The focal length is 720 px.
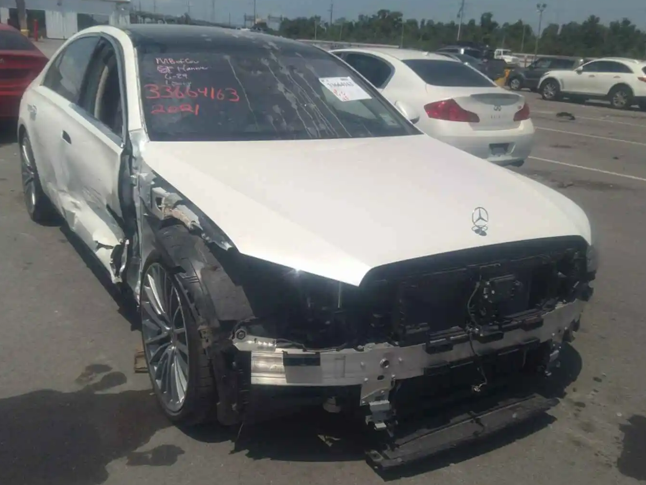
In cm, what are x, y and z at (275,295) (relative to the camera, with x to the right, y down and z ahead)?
(-19, 22, 296)

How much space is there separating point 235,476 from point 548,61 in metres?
30.3

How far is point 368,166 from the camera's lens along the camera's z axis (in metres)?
3.76

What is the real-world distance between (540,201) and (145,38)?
8.67 feet

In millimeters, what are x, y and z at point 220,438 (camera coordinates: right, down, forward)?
(-477, 916, 3360)

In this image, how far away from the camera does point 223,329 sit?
2897 millimetres

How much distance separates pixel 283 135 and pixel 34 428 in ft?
6.62

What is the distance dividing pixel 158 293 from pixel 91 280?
1926 mm

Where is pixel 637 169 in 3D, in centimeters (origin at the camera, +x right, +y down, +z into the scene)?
(487, -113, 1098)

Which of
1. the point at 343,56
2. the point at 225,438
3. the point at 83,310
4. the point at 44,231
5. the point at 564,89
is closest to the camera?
the point at 225,438

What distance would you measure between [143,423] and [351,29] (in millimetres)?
60721

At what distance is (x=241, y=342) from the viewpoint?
2861 millimetres

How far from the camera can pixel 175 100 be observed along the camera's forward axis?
4.13 meters

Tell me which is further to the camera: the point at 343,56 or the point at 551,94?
the point at 551,94

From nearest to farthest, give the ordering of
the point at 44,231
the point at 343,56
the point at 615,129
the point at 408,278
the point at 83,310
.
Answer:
the point at 408,278 < the point at 83,310 < the point at 44,231 < the point at 343,56 < the point at 615,129

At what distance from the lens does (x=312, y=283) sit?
2.82 meters

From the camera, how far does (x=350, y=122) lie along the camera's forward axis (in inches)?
179

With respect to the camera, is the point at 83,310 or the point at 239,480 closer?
the point at 239,480

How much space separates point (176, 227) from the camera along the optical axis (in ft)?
11.0

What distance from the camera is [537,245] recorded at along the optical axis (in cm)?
319

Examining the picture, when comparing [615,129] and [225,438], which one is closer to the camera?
[225,438]

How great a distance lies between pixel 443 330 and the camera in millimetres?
2994

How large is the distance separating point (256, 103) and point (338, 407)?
2106 millimetres
